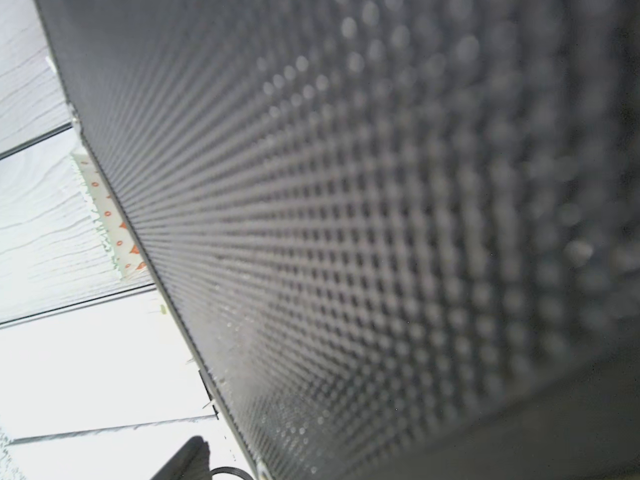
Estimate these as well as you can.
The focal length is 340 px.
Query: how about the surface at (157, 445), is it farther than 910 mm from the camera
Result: no
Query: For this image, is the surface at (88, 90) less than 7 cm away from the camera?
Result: no
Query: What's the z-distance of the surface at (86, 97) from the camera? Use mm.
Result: around 124 mm
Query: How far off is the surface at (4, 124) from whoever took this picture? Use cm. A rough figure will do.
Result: around 36 cm
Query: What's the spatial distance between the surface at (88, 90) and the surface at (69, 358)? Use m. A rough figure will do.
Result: around 0.42 m
